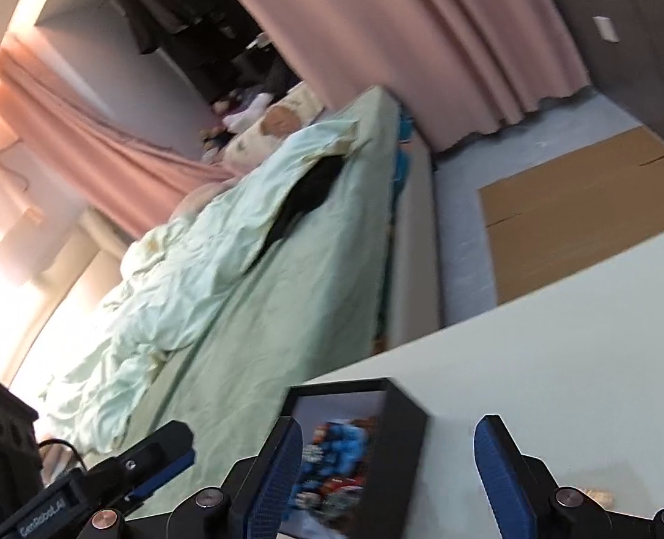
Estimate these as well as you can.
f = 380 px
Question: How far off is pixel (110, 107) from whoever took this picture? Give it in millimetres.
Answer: Somewhere near 1772 millimetres.

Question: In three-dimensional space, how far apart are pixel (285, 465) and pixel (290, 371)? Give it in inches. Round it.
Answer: I'd say 13 inches.

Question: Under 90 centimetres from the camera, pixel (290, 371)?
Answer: Yes.

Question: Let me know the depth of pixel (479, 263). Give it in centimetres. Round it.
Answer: 101 centimetres.

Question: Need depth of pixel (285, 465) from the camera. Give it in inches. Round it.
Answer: Approximately 4 inches.

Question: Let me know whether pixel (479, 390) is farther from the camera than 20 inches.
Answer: No.

